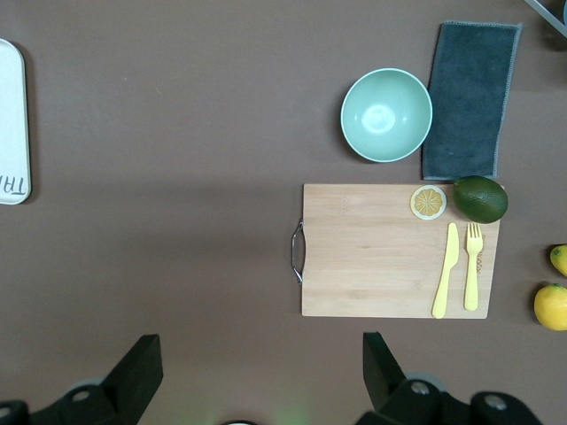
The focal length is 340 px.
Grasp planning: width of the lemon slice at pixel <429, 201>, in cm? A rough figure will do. 6 cm
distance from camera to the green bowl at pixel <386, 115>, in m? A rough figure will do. 0.54 m
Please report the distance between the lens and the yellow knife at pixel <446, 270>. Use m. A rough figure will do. 0.59 m
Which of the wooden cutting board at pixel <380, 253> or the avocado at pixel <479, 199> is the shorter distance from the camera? The avocado
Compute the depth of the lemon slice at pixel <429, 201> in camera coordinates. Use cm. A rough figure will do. 56 cm
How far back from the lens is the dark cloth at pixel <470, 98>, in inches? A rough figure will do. 21 in
